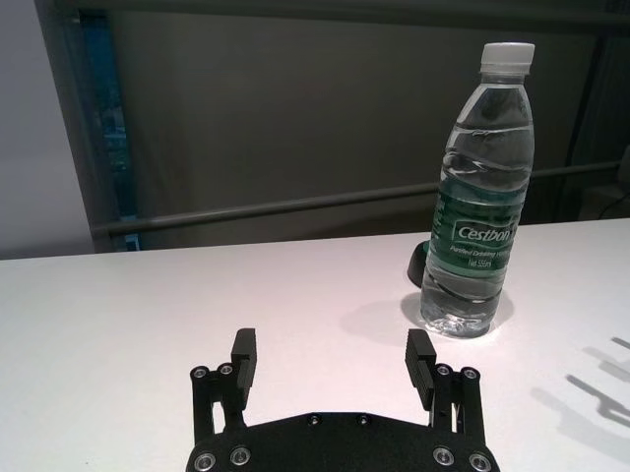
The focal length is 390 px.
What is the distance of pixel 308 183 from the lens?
0.959m

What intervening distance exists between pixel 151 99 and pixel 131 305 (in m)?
0.551

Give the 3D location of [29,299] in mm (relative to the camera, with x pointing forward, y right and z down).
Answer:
(381, -282, 64)

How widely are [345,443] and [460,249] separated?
23.5 cm

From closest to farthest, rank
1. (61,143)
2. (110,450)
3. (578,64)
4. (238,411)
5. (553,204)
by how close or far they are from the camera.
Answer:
(238,411) → (110,450) → (61,143) → (578,64) → (553,204)

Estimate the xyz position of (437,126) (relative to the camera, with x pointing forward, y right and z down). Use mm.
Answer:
(1004, 328, -285)

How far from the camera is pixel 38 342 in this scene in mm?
323

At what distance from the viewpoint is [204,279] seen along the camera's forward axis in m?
0.421

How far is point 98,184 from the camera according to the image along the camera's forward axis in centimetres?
63.2

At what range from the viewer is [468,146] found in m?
0.278

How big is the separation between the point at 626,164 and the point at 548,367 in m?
0.951

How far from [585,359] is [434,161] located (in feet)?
2.633

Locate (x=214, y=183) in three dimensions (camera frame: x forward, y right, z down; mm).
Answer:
(886, -224, -119)

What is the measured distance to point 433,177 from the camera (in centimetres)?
106.6

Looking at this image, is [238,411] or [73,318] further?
[73,318]

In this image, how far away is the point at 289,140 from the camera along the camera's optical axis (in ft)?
2.945

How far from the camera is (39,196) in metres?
0.455

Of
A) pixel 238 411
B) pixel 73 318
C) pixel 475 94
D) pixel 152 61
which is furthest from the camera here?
pixel 152 61

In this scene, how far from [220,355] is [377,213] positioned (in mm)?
806

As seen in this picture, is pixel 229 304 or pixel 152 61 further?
pixel 152 61

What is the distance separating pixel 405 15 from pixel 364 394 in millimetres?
691

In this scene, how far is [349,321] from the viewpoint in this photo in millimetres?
357

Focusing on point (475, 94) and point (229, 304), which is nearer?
point (475, 94)
